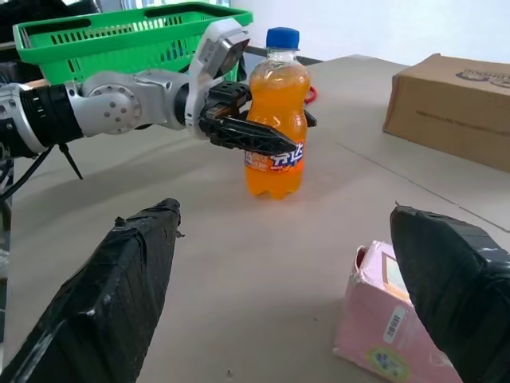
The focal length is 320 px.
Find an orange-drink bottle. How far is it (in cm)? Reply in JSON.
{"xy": [279, 80], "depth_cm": 26.8}
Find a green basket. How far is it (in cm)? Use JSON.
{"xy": [162, 43], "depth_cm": 60.4}
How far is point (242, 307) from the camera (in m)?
0.231
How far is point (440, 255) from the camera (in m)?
0.074
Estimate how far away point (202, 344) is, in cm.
20.8
